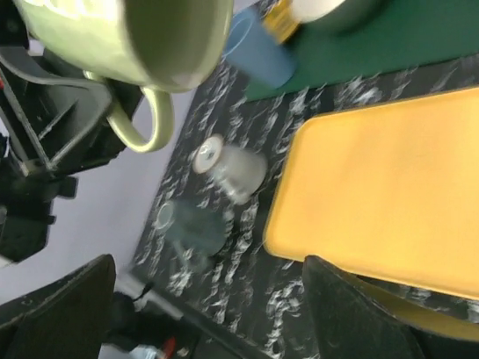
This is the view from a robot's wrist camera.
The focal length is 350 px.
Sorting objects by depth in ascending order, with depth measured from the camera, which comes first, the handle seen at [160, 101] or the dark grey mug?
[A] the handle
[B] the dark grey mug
[A]
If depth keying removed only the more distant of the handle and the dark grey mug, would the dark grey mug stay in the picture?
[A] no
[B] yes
[A]
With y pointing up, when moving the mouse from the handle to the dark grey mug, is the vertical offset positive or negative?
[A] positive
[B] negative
[B]
